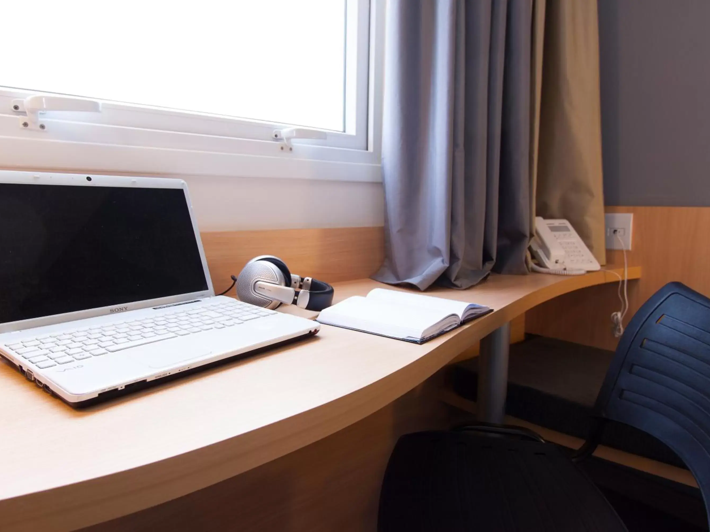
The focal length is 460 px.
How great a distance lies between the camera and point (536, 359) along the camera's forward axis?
4.82 feet

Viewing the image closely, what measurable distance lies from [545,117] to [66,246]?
4.90 ft

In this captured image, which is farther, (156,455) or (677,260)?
(677,260)

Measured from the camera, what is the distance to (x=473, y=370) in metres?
1.34

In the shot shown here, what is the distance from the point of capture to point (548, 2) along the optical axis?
150cm

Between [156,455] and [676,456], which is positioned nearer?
[156,455]

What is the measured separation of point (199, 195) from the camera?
3.10 feet

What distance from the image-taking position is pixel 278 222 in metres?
1.09

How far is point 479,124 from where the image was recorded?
4.08 feet

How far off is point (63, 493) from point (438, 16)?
1221 mm

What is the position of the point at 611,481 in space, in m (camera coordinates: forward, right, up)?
(1.52, 0.84, -0.71)

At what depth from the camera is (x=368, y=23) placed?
4.42ft

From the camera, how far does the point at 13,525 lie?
0.93 feet

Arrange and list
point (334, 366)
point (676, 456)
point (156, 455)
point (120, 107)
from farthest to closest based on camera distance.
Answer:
1. point (676, 456)
2. point (120, 107)
3. point (334, 366)
4. point (156, 455)

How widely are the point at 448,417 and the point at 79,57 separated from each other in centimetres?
146

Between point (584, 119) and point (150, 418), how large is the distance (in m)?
1.57

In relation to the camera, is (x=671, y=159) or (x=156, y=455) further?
(x=671, y=159)

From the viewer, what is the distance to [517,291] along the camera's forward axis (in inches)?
43.5

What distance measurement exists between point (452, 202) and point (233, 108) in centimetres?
61

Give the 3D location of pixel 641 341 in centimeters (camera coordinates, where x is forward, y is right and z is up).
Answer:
(92, 56, -15)

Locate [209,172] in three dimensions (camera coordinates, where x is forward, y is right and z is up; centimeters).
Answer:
(94, -30, 19)

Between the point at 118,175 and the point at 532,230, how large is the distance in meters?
1.13

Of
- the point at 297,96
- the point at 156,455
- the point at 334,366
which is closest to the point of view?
the point at 156,455
